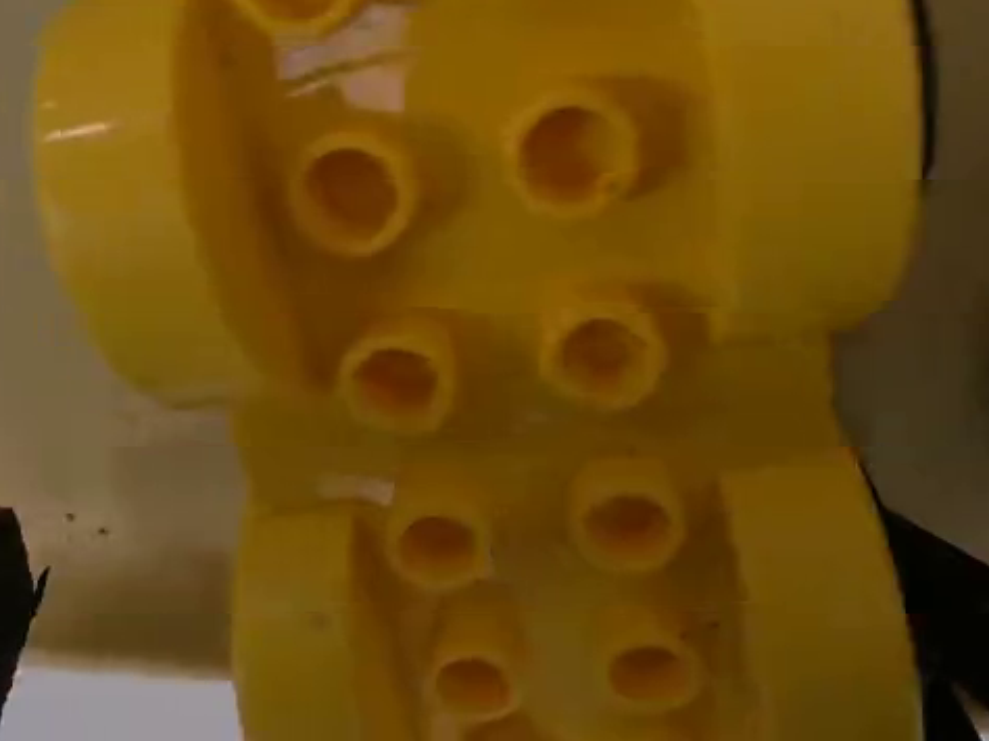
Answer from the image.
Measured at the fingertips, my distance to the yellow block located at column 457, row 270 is 1.9 in.
